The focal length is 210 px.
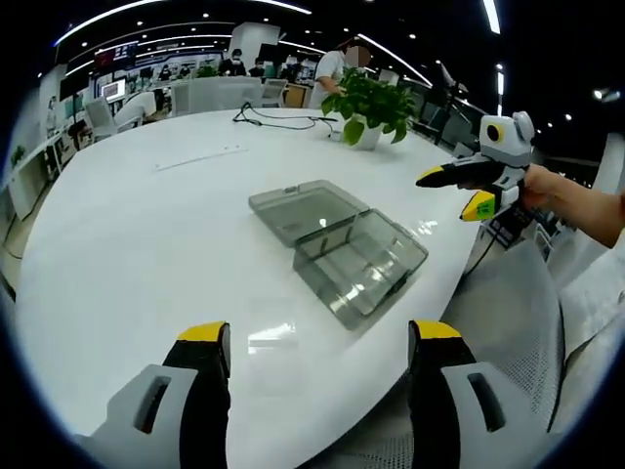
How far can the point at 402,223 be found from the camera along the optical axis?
396 millimetres

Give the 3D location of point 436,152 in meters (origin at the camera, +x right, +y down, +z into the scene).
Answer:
(0.838, -0.566, 1.198)

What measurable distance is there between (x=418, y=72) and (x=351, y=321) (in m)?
5.752

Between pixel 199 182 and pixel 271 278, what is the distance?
262 mm

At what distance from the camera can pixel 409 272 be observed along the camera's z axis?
0.770ft

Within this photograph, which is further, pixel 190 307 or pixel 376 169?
pixel 376 169

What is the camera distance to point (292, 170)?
1.496 feet

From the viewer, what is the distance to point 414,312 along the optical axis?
24.4cm

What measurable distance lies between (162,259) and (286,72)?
17.782ft

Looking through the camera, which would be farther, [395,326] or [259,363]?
[395,326]

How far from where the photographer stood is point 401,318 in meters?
0.234

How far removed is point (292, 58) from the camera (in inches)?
153.11

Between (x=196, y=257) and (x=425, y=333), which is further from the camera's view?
(x=196, y=257)

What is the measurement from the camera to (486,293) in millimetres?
231

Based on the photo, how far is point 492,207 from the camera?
15.4 centimetres

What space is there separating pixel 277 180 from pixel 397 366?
15.17 inches

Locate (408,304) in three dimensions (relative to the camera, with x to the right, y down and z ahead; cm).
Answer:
(12.6, 9.8, 25.2)
